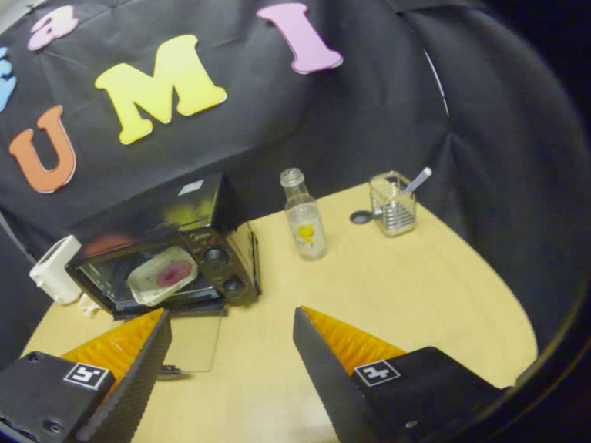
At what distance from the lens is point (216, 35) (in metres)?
0.481

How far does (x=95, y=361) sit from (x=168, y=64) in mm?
766

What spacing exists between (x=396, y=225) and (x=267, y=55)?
1.918 feet

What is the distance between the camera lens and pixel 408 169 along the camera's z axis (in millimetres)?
777

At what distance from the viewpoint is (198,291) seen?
0.406 m

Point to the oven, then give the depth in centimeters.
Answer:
[162,261], 40.9 centimeters

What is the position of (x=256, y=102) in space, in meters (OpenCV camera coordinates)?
(-0.085, -0.371, 0.600)

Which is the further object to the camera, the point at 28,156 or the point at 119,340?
the point at 28,156

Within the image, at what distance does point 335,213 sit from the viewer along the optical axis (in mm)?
625

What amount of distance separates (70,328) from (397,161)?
1.128 meters

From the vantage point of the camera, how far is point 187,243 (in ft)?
1.067

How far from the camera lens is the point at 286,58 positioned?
0.548 m

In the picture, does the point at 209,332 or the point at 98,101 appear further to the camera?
the point at 98,101

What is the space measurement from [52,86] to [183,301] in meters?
0.857

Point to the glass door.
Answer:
(195, 343)

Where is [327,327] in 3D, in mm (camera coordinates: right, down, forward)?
(21, 64, 122)

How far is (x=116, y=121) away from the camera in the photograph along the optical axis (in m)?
0.531

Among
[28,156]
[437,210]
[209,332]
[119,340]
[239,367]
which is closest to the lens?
[119,340]

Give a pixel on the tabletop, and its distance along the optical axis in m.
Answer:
(409, 296), 0.351 m

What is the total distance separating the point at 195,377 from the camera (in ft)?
0.924
